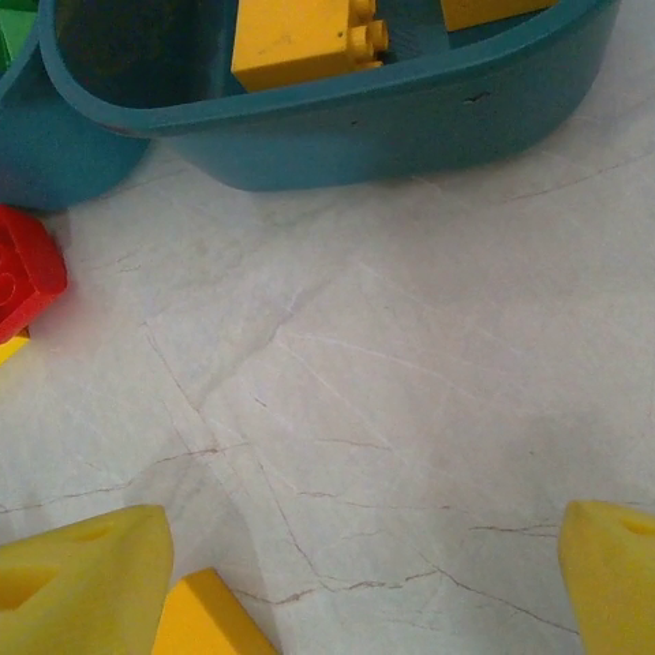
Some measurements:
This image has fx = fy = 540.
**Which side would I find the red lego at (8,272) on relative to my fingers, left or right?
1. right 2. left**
2

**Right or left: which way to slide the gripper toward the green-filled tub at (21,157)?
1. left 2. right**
1

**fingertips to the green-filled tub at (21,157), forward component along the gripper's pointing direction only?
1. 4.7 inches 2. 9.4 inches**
1

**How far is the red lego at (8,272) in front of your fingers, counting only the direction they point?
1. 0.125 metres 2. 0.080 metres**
1

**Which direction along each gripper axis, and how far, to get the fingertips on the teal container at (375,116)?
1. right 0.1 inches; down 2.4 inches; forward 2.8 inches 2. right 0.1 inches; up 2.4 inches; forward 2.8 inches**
2

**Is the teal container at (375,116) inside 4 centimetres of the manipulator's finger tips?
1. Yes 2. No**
2

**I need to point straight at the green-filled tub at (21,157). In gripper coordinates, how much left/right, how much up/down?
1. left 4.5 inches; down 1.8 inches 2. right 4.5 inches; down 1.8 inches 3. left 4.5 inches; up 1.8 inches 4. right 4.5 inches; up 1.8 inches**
3

